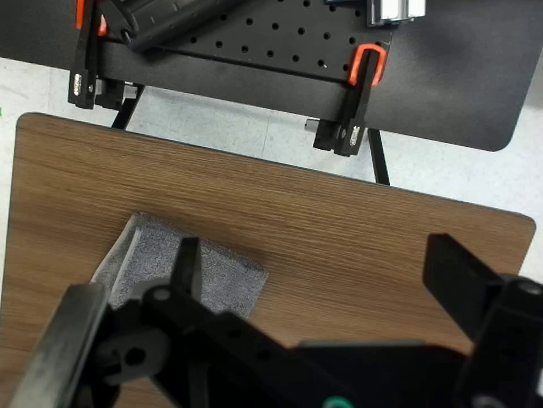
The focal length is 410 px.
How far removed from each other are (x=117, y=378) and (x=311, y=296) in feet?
1.397

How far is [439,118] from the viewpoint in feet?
1.460

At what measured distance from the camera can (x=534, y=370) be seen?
0.086m

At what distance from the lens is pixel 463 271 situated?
0.139 metres

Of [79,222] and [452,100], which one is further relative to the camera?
[79,222]

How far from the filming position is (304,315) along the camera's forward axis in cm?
52.6

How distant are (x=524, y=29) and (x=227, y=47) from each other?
296 mm

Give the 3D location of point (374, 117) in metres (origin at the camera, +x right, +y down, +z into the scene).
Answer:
(0.107, -0.090, 0.440)

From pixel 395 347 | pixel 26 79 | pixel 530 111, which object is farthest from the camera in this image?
pixel 530 111

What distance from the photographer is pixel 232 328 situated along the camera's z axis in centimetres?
9.3

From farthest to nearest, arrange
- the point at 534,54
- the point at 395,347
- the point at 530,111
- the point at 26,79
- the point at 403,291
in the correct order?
the point at 530,111
the point at 26,79
the point at 403,291
the point at 534,54
the point at 395,347

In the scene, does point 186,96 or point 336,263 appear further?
point 186,96

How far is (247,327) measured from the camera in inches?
3.69

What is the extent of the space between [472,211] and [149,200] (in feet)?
1.248

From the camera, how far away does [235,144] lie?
1169 millimetres

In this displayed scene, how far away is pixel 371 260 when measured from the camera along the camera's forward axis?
1.677ft

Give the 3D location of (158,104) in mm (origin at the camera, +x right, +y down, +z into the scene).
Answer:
(-313, -274, 1129)

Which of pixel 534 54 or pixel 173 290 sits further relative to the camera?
pixel 534 54

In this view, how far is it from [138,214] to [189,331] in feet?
1.308

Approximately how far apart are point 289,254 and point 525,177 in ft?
3.282

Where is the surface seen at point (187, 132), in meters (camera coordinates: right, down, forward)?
(-0.236, -0.199, 1.152)

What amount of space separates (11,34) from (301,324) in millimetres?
460

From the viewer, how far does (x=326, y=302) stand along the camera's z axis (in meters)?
0.522
